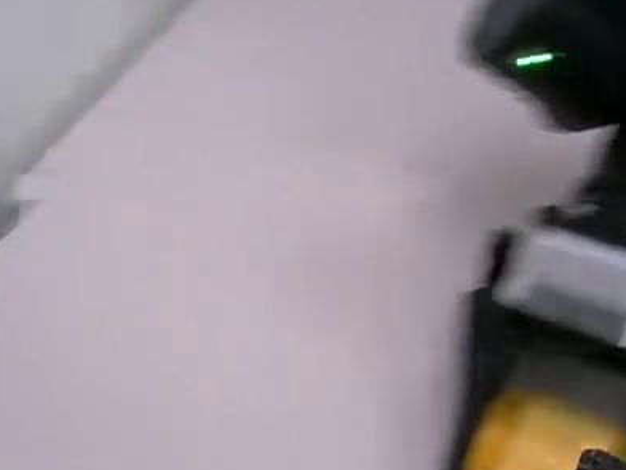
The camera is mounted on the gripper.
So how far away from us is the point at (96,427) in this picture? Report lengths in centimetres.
30.8 centimetres

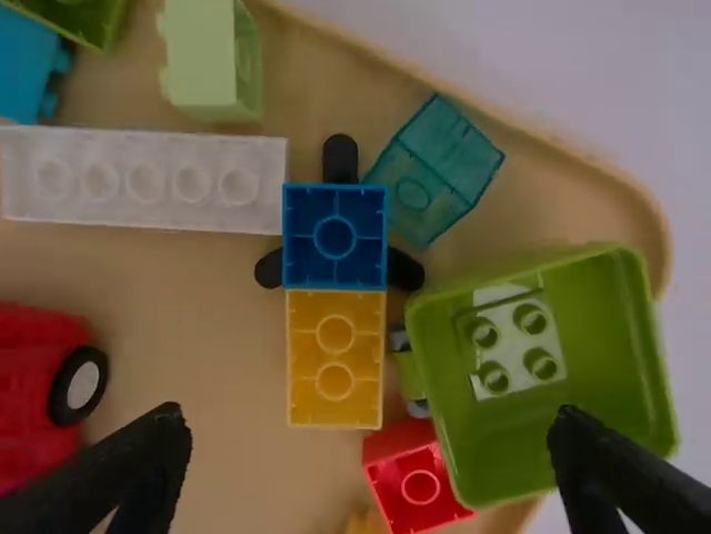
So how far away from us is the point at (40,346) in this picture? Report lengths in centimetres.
14.5 centimetres

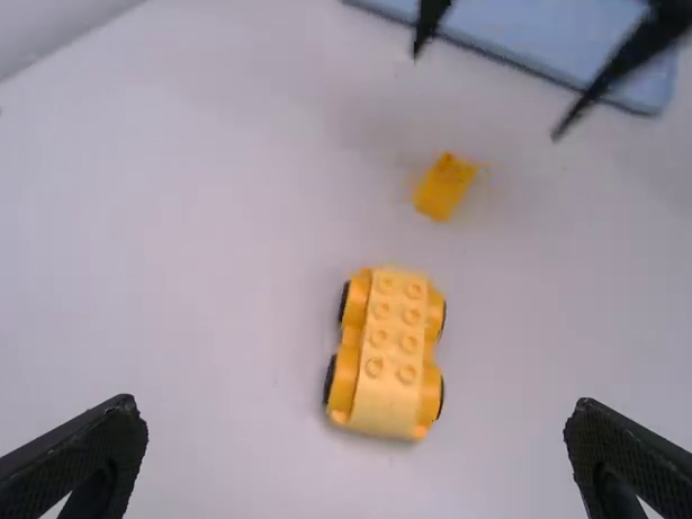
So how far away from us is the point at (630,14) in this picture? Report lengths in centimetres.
52.9 centimetres

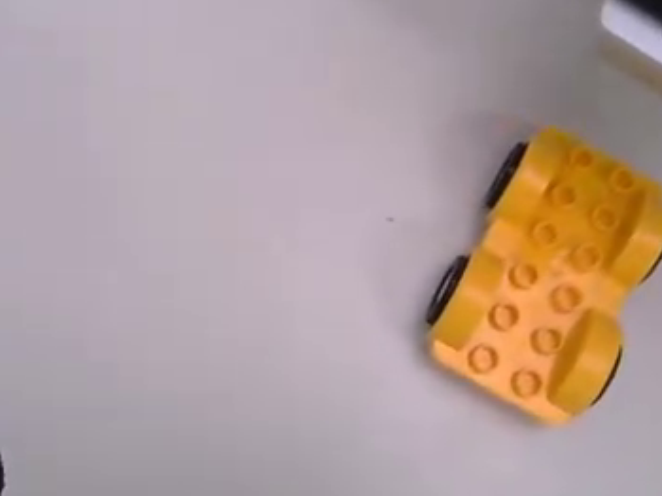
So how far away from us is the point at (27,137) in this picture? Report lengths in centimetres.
27.7 centimetres

